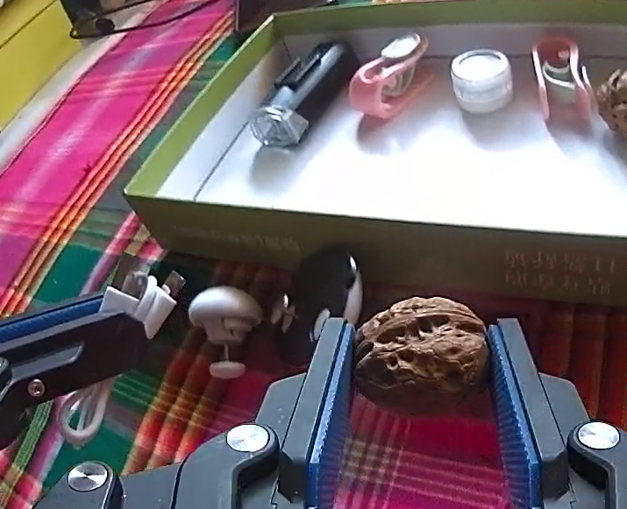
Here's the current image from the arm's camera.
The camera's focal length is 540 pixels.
Check: pixel (344, 248) nearer than 40 cm to camera? Answer yes or no.
yes

Check: pixel (554, 481) nearer than 10 cm to camera? Answer yes or no.
yes

Check: pixel (327, 243) nearer than 43 cm to camera? Answer yes or no.
yes

Check: pixel (457, 297) nearer than 8 cm to camera? Answer yes or no.
no

Check: pixel (601, 299) nearer than 30 cm to camera? Answer yes or no.
yes

Check: pixel (152, 441) nearer than 10 cm to camera? Answer yes or no.
no

How far is pixel (426, 48) from me, looking through this camera?
about 26.1 cm

